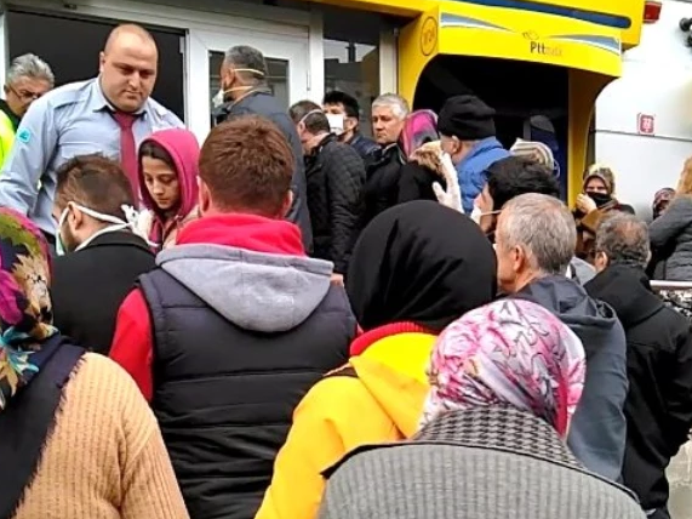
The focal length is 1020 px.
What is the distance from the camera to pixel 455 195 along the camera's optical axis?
16.0 ft

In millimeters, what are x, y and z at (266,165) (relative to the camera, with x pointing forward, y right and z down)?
(2542, -194, -229)

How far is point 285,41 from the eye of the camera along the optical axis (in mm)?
7980

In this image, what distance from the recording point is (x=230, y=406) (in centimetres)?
237

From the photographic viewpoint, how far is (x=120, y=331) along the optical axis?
239 cm

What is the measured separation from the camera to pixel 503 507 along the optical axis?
1.56 metres

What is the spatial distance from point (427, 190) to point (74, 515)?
3.42 m

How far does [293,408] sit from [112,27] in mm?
5605

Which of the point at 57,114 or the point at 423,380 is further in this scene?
the point at 57,114

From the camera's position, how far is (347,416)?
207 centimetres

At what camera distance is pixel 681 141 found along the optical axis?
9350 millimetres

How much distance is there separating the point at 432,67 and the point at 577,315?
5.52 meters

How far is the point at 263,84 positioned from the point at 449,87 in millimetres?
3939

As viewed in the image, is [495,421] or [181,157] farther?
[181,157]

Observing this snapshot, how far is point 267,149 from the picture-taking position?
8.42 ft

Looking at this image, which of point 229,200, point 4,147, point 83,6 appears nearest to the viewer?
point 229,200

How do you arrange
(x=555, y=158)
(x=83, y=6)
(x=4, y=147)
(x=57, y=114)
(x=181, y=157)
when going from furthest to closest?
1. (x=555, y=158)
2. (x=83, y=6)
3. (x=4, y=147)
4. (x=57, y=114)
5. (x=181, y=157)

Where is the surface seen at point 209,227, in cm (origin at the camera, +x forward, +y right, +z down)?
(248, -32, -8)

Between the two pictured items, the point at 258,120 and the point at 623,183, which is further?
the point at 623,183

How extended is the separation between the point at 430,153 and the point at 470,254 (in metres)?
2.86

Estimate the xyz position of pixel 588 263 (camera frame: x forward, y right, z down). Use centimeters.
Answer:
(484, 116, 2)

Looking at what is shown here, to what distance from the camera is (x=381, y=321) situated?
2407 mm

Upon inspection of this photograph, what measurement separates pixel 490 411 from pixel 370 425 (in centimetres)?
45
